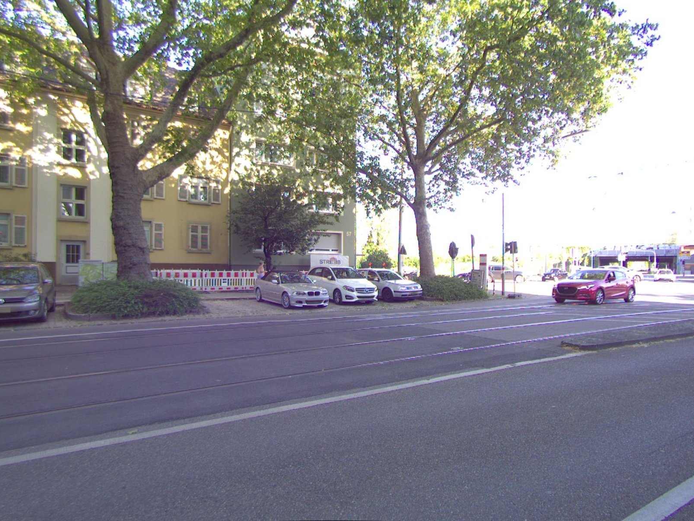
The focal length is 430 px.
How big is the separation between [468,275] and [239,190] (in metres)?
14.3

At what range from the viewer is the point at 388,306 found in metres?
16.0

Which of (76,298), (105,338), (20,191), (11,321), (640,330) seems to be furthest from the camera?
(20,191)

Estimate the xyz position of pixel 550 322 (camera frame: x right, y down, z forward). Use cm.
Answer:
(508, 149, 1083)

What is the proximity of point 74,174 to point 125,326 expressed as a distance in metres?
17.3

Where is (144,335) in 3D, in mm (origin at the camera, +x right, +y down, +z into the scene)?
(-3981, 1415, 8279)

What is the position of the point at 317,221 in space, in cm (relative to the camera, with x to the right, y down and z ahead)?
(-215, -271, 3122)

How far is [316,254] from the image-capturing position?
3006cm

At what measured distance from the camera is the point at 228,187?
2782 cm

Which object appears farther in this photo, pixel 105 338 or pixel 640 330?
pixel 640 330

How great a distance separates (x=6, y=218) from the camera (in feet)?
70.3

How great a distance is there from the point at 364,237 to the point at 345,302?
52.0 m

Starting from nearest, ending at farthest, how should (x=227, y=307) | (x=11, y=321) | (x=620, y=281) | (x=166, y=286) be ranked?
(x=11, y=321) → (x=166, y=286) → (x=227, y=307) → (x=620, y=281)

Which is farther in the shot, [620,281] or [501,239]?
[501,239]

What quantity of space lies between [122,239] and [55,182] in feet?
40.5

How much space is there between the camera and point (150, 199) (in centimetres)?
2518

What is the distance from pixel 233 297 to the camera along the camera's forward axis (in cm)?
1829

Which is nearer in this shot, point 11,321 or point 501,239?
point 11,321

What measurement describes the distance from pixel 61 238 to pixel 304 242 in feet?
43.9

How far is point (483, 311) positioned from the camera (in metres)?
13.3

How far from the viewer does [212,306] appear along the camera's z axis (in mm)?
15032

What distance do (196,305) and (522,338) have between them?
992cm

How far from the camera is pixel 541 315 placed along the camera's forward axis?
40.3ft
